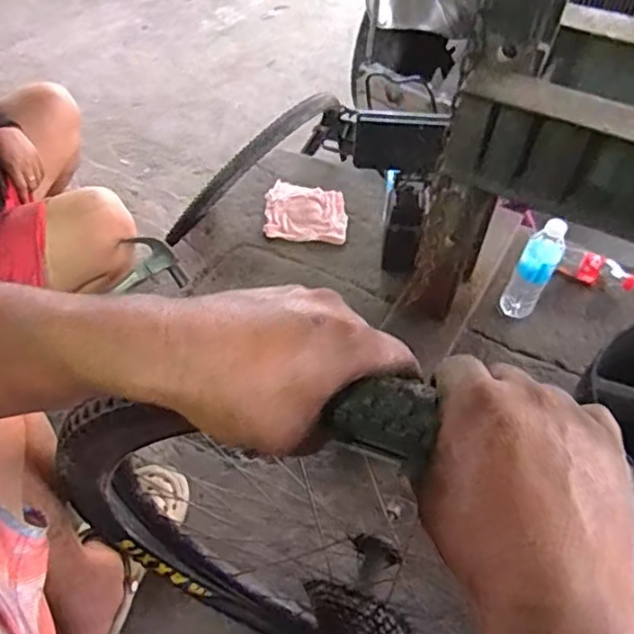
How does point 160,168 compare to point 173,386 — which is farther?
point 160,168

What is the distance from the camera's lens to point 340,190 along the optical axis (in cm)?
143.0

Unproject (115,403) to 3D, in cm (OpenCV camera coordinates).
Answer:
(-14.2, 6.1, 43.6)

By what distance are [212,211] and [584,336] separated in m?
0.805

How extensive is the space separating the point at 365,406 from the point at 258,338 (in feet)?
0.246

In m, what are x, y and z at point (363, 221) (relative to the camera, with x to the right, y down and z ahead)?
(0.099, -0.205, 1.379)

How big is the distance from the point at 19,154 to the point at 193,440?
57.4 cm

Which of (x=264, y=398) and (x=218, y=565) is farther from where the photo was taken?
(x=218, y=565)

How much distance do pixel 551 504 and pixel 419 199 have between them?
0.967 meters

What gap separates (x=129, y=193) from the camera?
2.398 m

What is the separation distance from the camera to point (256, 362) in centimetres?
30.3

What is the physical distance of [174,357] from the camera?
11.73 inches

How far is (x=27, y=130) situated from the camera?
1.185 metres

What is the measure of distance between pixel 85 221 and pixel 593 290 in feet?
3.159

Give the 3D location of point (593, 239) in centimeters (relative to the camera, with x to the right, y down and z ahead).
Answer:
(63.8, -17.7, 150.1)

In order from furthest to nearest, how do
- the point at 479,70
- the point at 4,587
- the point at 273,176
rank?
the point at 273,176
the point at 479,70
the point at 4,587

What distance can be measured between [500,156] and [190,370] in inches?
24.08

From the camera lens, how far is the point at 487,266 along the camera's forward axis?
49.52 inches

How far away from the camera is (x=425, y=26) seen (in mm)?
2537

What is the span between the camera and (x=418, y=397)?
1.135 feet

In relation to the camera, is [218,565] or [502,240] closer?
[218,565]

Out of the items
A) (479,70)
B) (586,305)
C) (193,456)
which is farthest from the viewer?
(586,305)

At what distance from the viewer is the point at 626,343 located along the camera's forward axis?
88.9 centimetres
